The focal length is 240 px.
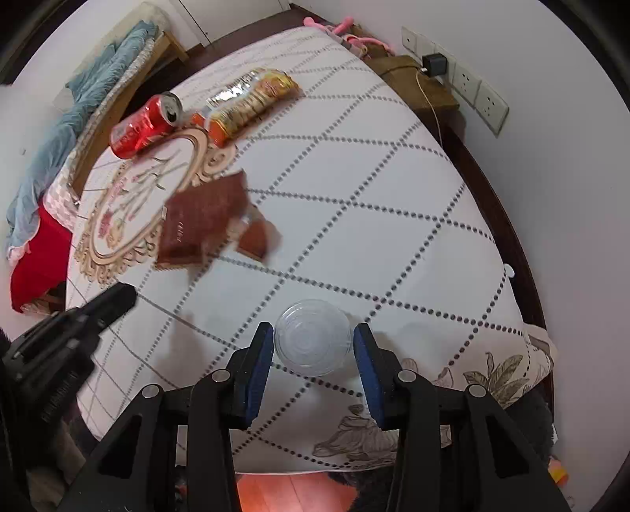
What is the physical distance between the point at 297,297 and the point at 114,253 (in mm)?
238

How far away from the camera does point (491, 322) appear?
0.111 metres

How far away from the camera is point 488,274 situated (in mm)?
118

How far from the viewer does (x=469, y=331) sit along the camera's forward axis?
4.51 inches

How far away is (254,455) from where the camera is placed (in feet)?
0.417

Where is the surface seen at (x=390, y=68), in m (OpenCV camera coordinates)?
(0.202, -0.525, 0.454)

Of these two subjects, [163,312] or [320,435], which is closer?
[320,435]

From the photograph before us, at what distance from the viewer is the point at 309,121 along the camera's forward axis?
17.9cm

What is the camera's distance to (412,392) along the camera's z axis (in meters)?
0.067

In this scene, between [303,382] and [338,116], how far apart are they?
198mm

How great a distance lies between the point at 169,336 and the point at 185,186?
0.137 m

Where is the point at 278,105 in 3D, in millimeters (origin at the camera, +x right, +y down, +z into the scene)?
(-33, -156, 195)

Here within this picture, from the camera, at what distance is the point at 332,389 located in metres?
0.127

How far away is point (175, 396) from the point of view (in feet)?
0.220

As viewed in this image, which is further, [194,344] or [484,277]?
[194,344]

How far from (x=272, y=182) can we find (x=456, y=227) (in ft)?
0.429

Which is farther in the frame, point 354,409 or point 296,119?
point 296,119
